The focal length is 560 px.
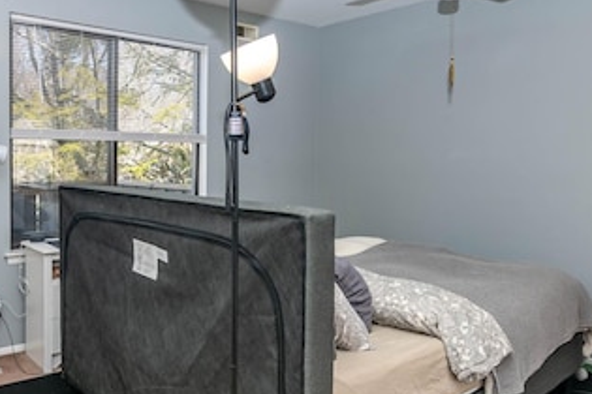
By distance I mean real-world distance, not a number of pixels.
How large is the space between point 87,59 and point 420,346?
289cm

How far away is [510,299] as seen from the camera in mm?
2600

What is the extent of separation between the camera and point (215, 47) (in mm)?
4369

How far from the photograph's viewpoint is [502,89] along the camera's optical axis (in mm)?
4041

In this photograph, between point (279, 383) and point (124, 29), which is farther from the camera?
point (124, 29)

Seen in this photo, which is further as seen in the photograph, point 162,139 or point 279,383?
point 162,139

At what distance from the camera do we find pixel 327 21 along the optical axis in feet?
16.3

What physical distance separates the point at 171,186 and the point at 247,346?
287 cm

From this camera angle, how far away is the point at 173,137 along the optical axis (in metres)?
4.20

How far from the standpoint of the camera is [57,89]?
11.7 ft

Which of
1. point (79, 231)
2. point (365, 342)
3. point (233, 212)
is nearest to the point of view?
point (233, 212)

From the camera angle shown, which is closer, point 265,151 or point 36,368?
point 36,368

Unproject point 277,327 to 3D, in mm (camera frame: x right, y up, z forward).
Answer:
(-59, -350, 1526)

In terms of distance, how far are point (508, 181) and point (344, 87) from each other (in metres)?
1.62

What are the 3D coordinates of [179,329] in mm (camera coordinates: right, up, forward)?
(-408, -453, 1901)

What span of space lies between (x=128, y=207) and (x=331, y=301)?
1025mm

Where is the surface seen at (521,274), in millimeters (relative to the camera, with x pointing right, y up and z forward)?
(1124, -390, 3028)

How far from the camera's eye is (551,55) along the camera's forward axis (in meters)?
3.81

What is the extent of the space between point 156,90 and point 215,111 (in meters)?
0.51

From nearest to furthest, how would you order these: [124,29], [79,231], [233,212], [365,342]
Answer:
1. [233,212]
2. [365,342]
3. [79,231]
4. [124,29]

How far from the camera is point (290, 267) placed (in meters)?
1.48

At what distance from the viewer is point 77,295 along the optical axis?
256 centimetres

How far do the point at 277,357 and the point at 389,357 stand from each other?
58cm
